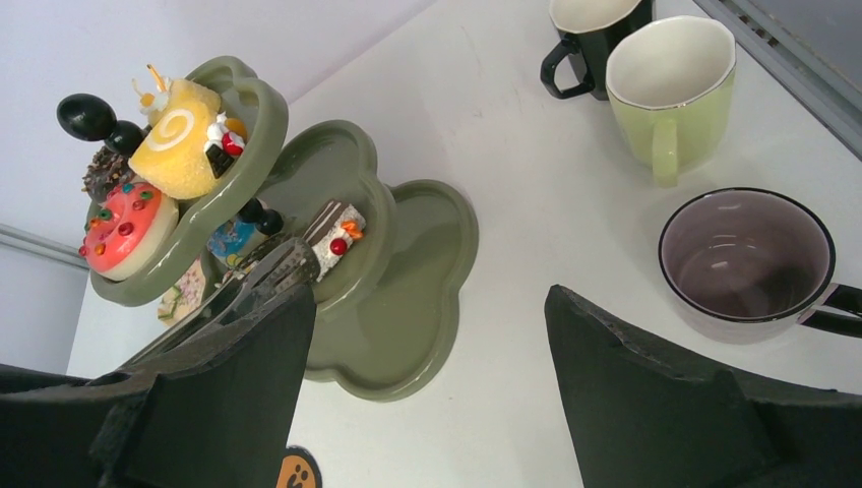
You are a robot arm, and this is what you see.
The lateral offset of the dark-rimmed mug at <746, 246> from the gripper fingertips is nine inches to the right.
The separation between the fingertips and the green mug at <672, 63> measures twelve inches.
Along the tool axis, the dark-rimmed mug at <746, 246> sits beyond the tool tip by five inches.
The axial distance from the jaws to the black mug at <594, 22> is twelve inches.
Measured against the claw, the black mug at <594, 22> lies right.
